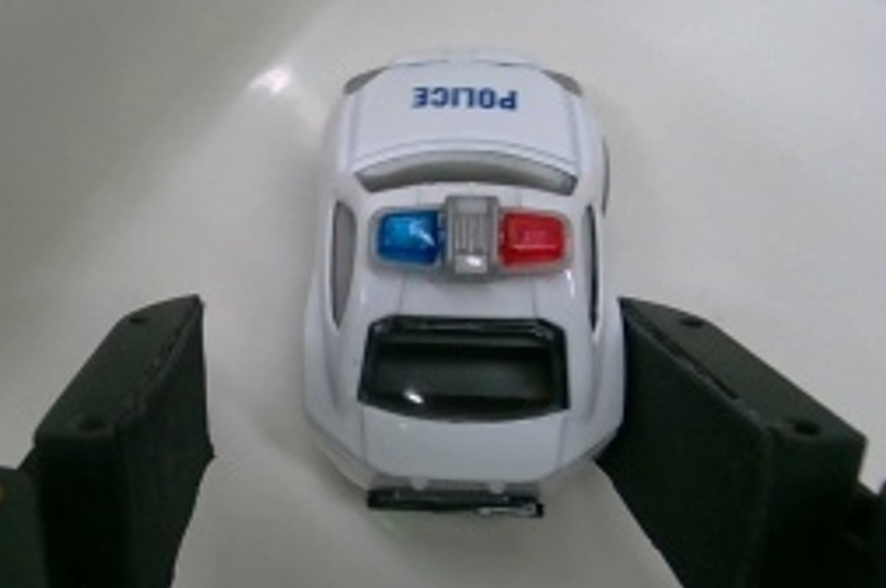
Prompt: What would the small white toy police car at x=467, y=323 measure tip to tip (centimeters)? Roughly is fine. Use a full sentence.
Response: The maximum extent of the small white toy police car at x=467, y=323 is roughly 6 centimeters.

